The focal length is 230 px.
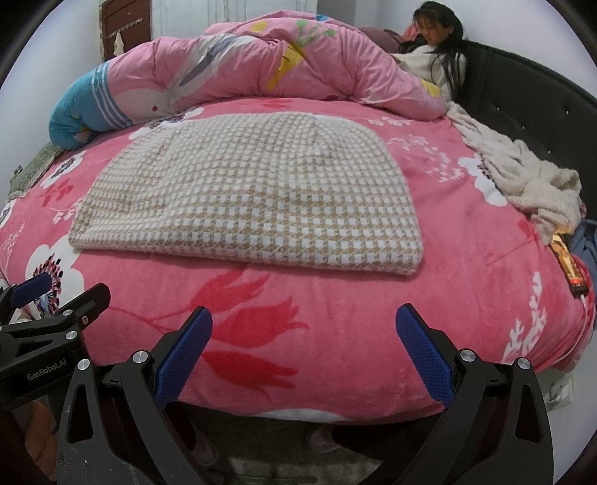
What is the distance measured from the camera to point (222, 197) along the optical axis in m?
0.219

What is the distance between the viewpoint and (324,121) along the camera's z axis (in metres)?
0.330

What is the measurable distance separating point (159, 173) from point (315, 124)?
243mm

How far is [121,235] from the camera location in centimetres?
21.2

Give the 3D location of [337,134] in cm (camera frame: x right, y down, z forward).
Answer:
(5.3, -16.1, 30.6)

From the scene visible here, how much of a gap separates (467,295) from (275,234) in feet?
0.655

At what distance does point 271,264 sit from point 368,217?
0.106 metres

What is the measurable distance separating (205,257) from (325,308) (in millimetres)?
127

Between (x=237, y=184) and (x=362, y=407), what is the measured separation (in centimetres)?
23.9

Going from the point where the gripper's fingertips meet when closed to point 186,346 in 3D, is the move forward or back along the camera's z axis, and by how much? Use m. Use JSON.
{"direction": "back", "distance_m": 0.051}

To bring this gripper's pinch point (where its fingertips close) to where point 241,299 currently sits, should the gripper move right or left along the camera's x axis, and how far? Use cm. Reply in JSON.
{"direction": "left", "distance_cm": 5.3}

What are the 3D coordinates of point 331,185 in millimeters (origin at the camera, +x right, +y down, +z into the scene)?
(33, -63, 238)

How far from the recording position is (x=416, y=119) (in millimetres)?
549

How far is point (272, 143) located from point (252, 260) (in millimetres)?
170

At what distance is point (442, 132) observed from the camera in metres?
0.500

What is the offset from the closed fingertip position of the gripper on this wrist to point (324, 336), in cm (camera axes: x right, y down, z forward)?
(1.8, 3.6, 4.3)

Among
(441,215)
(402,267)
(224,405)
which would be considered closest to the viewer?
(224,405)

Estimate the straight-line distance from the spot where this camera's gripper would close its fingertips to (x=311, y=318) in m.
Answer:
0.058

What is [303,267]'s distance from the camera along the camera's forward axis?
0.211 meters

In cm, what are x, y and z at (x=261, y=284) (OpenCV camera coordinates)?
(-3.5, 3.5, 20.2)

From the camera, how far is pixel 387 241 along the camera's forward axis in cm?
20.3

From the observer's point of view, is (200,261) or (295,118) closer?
(200,261)

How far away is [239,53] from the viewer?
0.488 meters

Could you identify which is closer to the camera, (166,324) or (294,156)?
(166,324)

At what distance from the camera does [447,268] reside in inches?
8.07

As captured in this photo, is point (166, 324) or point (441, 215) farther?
point (441, 215)

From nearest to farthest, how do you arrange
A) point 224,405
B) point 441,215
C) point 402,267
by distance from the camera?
point 224,405
point 402,267
point 441,215
